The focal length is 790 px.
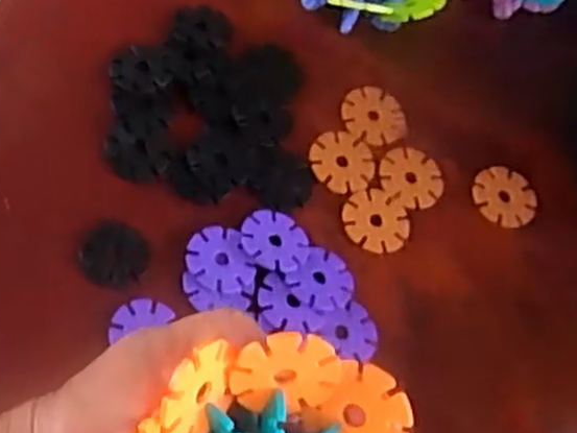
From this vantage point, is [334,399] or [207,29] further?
[207,29]

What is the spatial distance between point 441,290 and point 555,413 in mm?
72

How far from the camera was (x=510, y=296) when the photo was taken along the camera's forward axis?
1.335ft

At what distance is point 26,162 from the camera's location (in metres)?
0.354

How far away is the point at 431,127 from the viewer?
43.5cm

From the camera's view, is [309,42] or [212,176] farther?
[309,42]

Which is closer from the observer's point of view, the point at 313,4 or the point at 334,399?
the point at 334,399

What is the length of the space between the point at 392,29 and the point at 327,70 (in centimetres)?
4.7

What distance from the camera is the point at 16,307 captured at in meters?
0.323

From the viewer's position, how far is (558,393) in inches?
15.54

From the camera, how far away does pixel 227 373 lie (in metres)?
0.233

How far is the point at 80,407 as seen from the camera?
214 millimetres

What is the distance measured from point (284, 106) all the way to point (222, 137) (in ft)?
0.122

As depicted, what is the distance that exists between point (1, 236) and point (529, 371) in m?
0.250

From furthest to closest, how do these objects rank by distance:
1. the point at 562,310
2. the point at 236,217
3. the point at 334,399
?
the point at 562,310
the point at 236,217
the point at 334,399

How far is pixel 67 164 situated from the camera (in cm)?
36.0

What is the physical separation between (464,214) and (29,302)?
0.715 feet

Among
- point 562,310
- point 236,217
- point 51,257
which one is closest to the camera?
point 51,257

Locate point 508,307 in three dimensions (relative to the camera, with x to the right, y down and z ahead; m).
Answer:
(0.100, 0.043, 0.404)

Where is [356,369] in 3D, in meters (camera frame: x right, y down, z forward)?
(0.019, 0.045, 0.242)

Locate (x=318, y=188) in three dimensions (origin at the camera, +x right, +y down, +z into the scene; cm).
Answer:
(1.3, -1.4, 39.6)

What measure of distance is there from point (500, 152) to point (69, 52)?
0.226 meters

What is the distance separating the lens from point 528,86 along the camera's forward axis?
463 millimetres
